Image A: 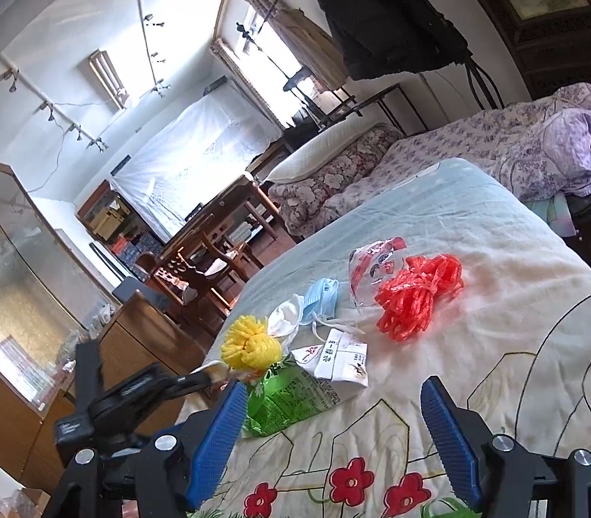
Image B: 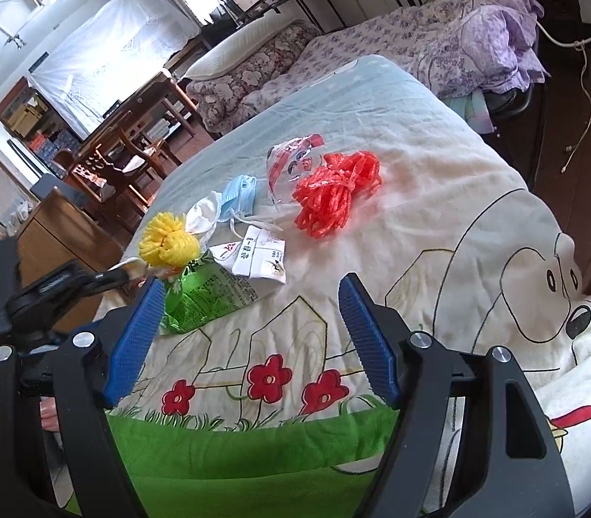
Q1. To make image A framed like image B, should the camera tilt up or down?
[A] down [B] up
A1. A

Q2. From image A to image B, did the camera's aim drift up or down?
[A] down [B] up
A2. A

